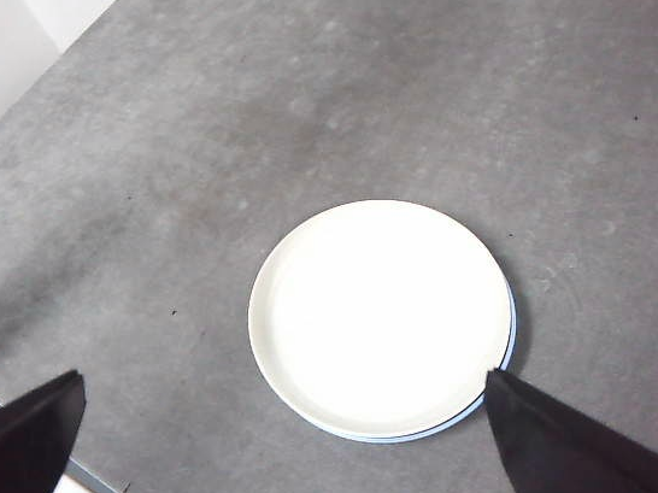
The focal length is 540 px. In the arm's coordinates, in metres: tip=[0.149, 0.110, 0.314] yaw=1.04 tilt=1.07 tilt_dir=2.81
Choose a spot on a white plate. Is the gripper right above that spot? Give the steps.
White plate: pixel (382, 316)
Where the gripper would land: below the picture
Error right in the picture ≈ -0.013 m
Error up in the picture ≈ 0.185 m
Picture right, in the arm's axes = (cos(yaw), sin(yaw)) = (cos(1.04), sin(1.04)) = (0.506, 0.862)
Picture up, in the arm's axes = (-sin(yaw), cos(yaw)) = (-0.862, 0.506)
Move = error right × picture right + error up × picture up = -0.013 × (0.506, 0.862) + 0.185 × (-0.862, 0.506) = (-0.166, 0.082) m
New position = tip + move = (0.149, 0.110) + (-0.166, 0.082) = (-0.017, 0.192) m
Distance to move = √((-0.166)² + 0.082²) = 0.185 m
Lined up (within 0.02 m)? 0.185 ≥ 0.02, so no
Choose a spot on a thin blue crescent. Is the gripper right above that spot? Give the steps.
Thin blue crescent: pixel (512, 327)
Where the gripper would land: below the picture
Error right in the picture ≈ 0.081 m
Error up in the picture ≈ 0.156 m
Picture right, in the arm's axes = (cos(yaw), sin(yaw)) = (cos(1.04), sin(1.04)) = (0.506, 0.862)
Picture up, in the arm's axes = (-sin(yaw), cos(yaw)) = (-0.862, 0.506)
Move = error right × picture right + error up × picture up = 0.081 × (0.506, 0.862) + 0.156 × (-0.862, 0.506) = (-0.093, 0.149) m
New position = tip + move = (0.149, 0.110) + (-0.093, 0.149) = (0.056, 0.259) m
Distance to move = √((-0.093)² + 0.149²) = 0.176 m
Lined up (within 0.02 m)? 0.176 ≥ 0.02, so no
